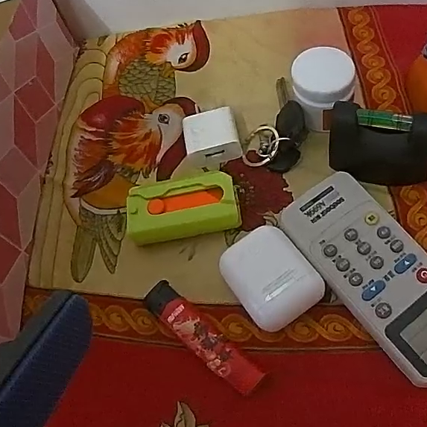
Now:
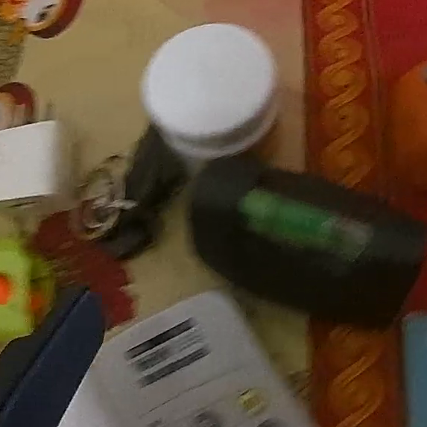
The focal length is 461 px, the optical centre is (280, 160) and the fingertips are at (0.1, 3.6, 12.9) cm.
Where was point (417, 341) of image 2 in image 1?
out of view
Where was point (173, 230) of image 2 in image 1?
[306, 155]
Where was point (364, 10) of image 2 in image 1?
[381, 40]
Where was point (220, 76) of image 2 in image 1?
[329, 65]
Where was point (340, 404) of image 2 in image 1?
[414, 225]
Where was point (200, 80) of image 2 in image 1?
[319, 71]
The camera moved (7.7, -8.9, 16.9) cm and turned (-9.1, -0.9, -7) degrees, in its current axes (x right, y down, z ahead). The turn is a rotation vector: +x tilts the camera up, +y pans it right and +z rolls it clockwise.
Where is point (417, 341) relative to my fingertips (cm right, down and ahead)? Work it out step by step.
Match in image 1: out of view, so can't triangulate
Depth by eye ≈ 17.1 cm
Right of the camera ≈ 5.6 cm
Down from the camera ≈ 7.4 cm
From the fingertips = (right, down, depth) − fingertips = (5.6, 7.4, 17.1) − (0.1, 3.6, 12.9) = (5.5, 3.8, 4.2) cm
Between the fingers? no
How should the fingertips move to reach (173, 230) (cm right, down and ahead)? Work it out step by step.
Match in image 1: (306, 155)
Lens distortion: small
With the camera's turn undone = (306, 155) rotated by (9.1, 0.9, 7) degrees = (319, 85)
Parallax in x = 319 − 173 = 146 px
Pixels from centre = 319 − 280 = 39 px
Depth = (focal length × move right − pixels from centre × move ahead) / parallax = (461 × 7.7 − 39 × 16.9) / 146 = (3549.7 − 659.1) / 146 = 2890.6 / 146 = 19.8 cm
Right of the camera ≈ -4.8 cm
Down from the camera ≈ 3.1 cm
From the fingertips = (right, down, depth) − fingertips = (-4.8, 3.1, 19.8) − (0.1, 3.6, 12.9) = (-4.9, -0.5, 6.9) cm
Between the fingers? no
